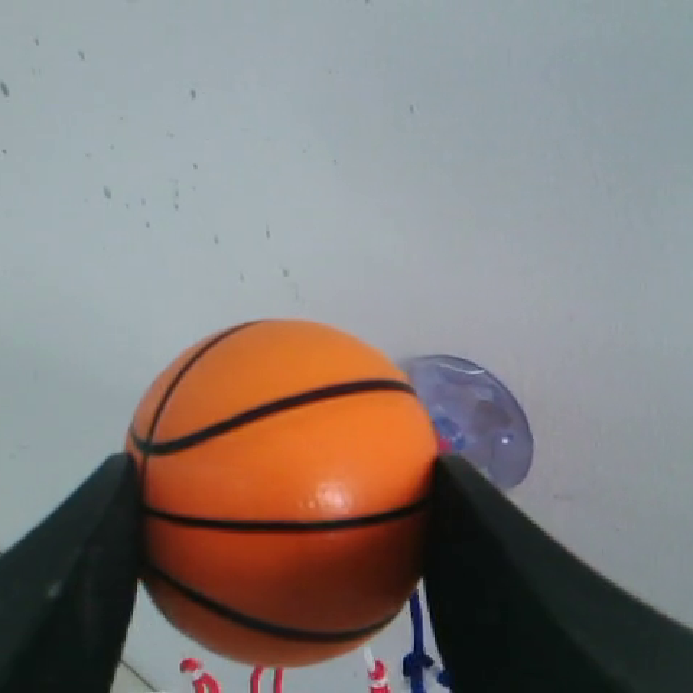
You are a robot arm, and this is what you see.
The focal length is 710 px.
Tell me whether the orange ball near column 283, row 490 is above or below the gripper axis in the wrist view, and how far. [cm] -> 1.4 centimeters up
please estimate depth for the orange ball near column 283, row 490
[cm] -> 9.9 centimeters
